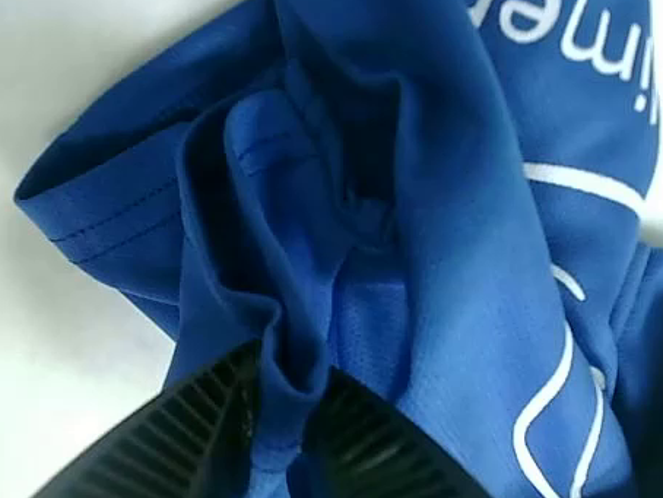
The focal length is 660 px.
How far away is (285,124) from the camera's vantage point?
0.477 feet

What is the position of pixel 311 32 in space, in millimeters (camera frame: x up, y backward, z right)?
(46, -141, -4)

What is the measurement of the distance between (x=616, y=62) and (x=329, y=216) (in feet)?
0.24

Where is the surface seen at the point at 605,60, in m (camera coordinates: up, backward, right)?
(0.042, -0.151, 0.061)

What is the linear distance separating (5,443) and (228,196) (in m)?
0.10

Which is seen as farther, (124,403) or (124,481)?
(124,403)

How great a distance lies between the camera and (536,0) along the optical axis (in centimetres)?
14.5

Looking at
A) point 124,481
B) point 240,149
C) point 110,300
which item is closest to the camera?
point 124,481

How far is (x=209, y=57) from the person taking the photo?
14.9 cm

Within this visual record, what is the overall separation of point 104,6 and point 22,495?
0.452 ft

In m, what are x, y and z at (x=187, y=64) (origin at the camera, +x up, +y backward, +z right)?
(0.041, -0.149, -0.032)

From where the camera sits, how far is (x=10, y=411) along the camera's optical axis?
179mm

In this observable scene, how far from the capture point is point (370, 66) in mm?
138

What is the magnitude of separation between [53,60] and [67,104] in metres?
0.01

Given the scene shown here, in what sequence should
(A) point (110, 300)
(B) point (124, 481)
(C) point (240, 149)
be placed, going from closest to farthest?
1. (B) point (124, 481)
2. (C) point (240, 149)
3. (A) point (110, 300)

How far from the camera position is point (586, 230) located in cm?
15.7

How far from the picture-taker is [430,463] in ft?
0.32

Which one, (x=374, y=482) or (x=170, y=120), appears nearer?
(x=374, y=482)

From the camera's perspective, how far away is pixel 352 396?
115mm

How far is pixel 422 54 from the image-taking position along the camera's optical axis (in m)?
0.13

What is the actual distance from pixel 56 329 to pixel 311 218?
0.08m

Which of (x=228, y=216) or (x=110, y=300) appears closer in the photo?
(x=228, y=216)
